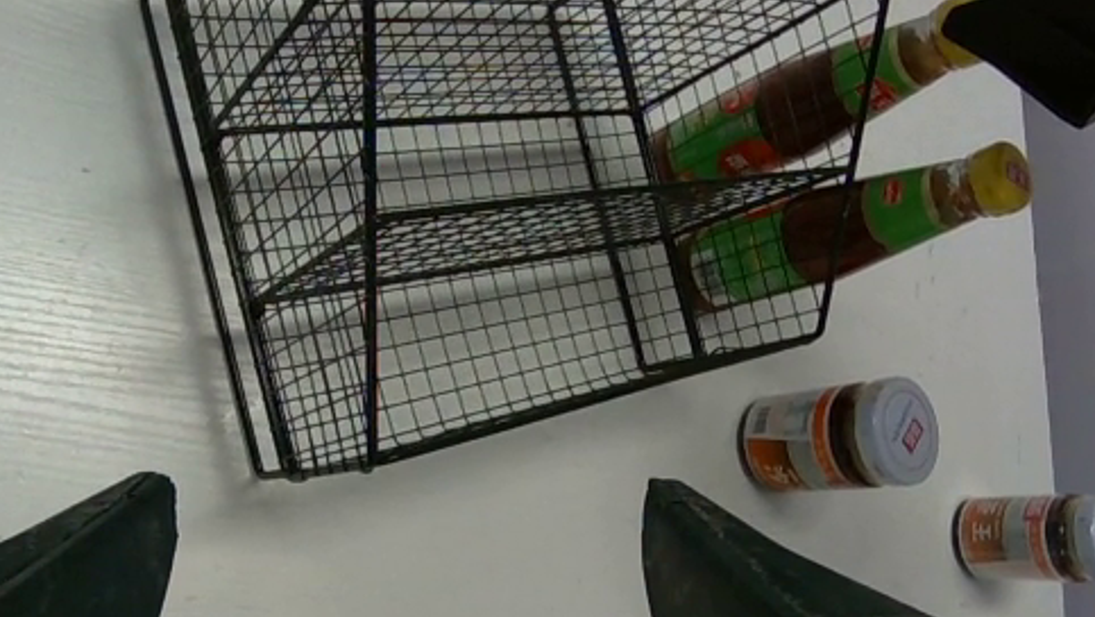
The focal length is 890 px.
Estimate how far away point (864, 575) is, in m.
0.60
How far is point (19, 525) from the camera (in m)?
0.34
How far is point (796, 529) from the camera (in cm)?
57.6
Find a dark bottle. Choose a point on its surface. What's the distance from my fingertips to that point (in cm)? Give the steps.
Where the fingertips would meet: pixel (404, 494), depth ≈ 14.9 cm
Dark bottle: pixel (774, 250), depth ≈ 48.6 cm
Ahead = object depth − fingertip depth = 48.6 − 14.9 = 33.7 cm
Right of the fingertips ≈ 19.0 cm
Down from the fingertips ≈ -9.5 cm
Distance = √(ahead² + right² + down²) = √(33.7² + 19.0² + (-9.5)²) = 39.8 cm
